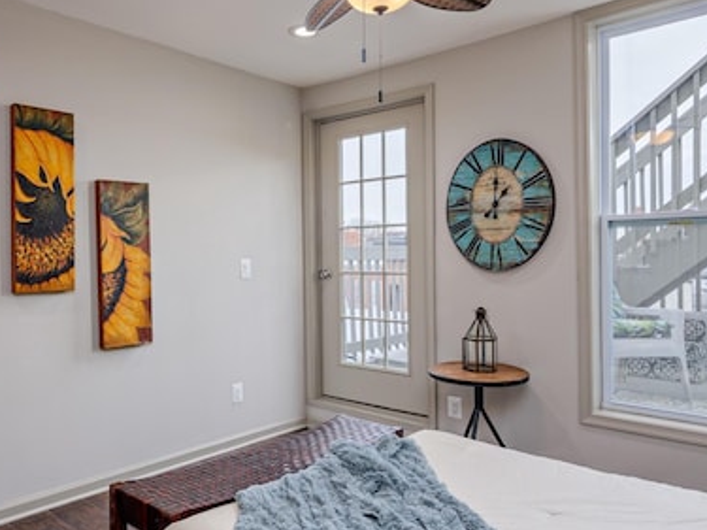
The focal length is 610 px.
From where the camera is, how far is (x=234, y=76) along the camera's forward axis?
12.9 ft

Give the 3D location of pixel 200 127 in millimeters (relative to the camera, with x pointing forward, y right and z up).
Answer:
(3679, -936, 835)

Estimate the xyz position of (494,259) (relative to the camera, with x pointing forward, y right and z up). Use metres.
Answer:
(3.58, 0.78, 0.02)

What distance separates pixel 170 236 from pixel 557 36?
233cm

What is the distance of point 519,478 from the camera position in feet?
6.45

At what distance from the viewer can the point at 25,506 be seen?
270 cm

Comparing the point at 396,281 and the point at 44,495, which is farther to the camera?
the point at 396,281

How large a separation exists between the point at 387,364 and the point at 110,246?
200cm

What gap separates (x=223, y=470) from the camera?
2018 mm

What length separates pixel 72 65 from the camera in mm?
3001

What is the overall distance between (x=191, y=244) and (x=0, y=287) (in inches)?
45.5

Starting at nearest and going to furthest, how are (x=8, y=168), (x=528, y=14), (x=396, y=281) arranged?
(x=8, y=168)
(x=528, y=14)
(x=396, y=281)

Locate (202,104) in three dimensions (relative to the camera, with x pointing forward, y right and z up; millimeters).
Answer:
(3699, -927, 975)

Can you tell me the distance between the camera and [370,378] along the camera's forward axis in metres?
4.20

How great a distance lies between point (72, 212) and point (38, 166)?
10.5 inches

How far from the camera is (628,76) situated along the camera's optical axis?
333 cm

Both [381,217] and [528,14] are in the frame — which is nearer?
[528,14]

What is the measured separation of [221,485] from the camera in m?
1.87

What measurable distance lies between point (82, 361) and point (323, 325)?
1889mm

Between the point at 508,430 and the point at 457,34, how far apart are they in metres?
2.22

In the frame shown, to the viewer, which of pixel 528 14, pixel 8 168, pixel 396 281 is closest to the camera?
pixel 8 168

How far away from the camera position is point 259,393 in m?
4.03
